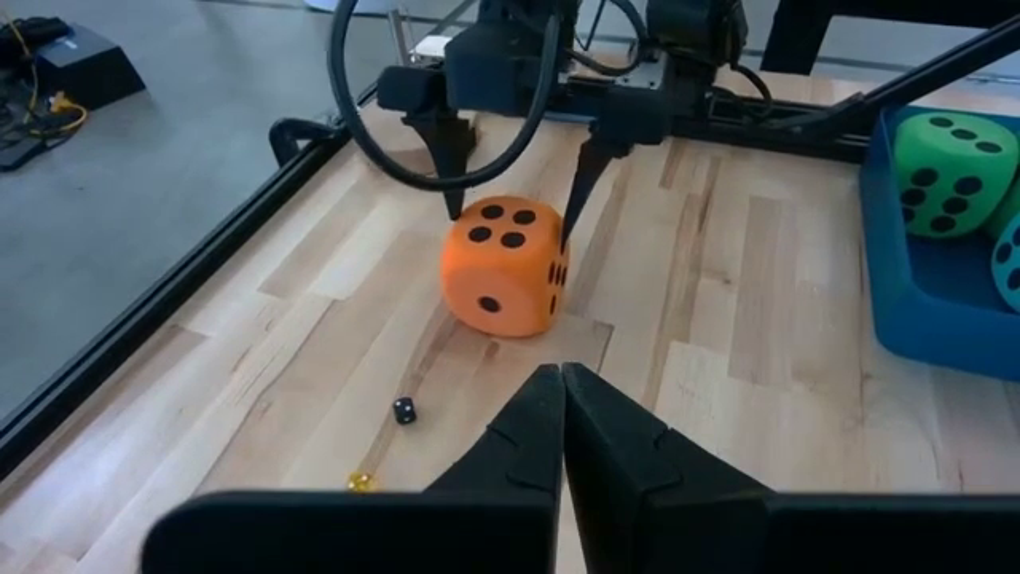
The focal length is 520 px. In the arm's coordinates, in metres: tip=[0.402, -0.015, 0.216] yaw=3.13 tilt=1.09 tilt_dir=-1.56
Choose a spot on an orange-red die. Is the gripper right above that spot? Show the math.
Orange-red die: at (502, 265)
Where the gripper would land: below the picture
Gap right in the picture ≈ -0.025 m
Gap up in the picture ≈ 0.189 m
Picture right, in the arm's axes = (cos(yaw), sin(yaw)) = (cos(3.13), sin(3.13)) = (-1.000, 0.012)
Picture up, in the arm's axes = (-sin(yaw), cos(yaw)) = (-0.012, -1.000)
Move = gap right × picture right + gap up × picture up = -0.025 × (-1.000, 0.012) + 0.189 × (-0.012, -1.000) = (0.023, -0.189) m
New position = tip + move = (0.402, -0.015) + (0.023, -0.189) = (0.425, -0.204) m
Distance to move = √(0.023² + (-0.189)²) = 0.190 m
Lined up (within 0.02 m)? 0.190 ≥ 0.02, so no
